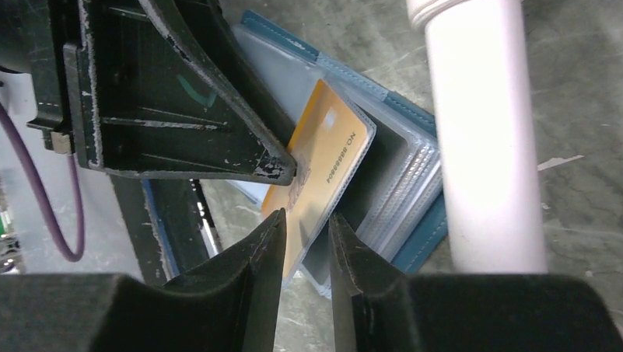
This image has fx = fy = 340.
**Question:** i need the depth for pixel <458, 103>
[A] 2.0 inches
[B] 3.6 inches
[C] 1.2 inches
[D] 6.3 inches
**Answer:** [B]

**Question:** Straight-line distance, pixel <372, 40> to pixel <281, 213>?
[A] 5.5 inches
[B] 3.7 inches
**Answer:** [B]

**Question:** Depth estimate for pixel <372, 40>, please.
[A] 6.4 inches
[B] 3.1 inches
**Answer:** [A]

**Question:** How much distance separates the camera from pixel <85, 158>?
[A] 5.4 inches
[B] 10.7 inches
[C] 1.4 inches
[D] 2.7 inches
**Answer:** [A]

**Question:** Taking pixel <596, 29> as the reference, how far behind it is pixel <221, 191> in depth?
[A] 5.1 inches
[B] 11.1 inches
**Answer:** [A]

